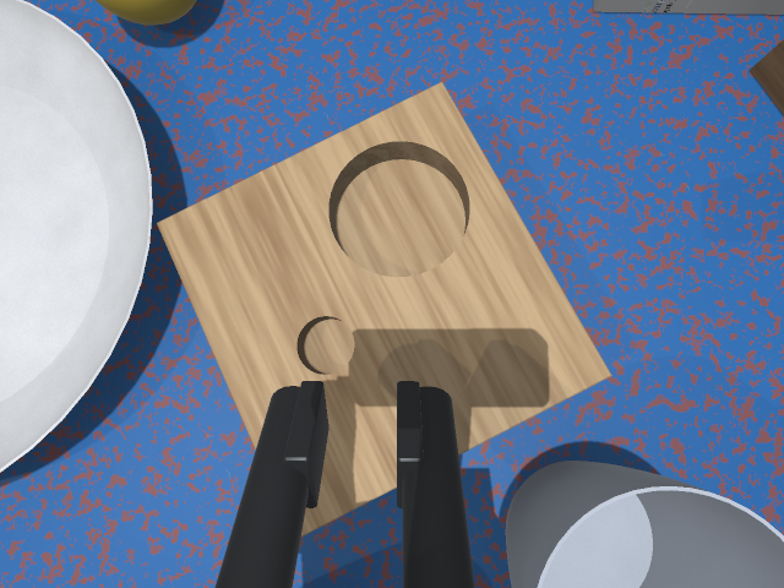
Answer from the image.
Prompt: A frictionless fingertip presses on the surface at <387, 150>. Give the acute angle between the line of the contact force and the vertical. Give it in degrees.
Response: 90

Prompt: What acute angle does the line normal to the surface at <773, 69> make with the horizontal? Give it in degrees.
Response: 0

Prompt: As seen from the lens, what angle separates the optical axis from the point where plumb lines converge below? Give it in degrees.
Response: 9

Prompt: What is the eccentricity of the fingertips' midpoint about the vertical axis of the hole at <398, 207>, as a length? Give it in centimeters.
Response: 7

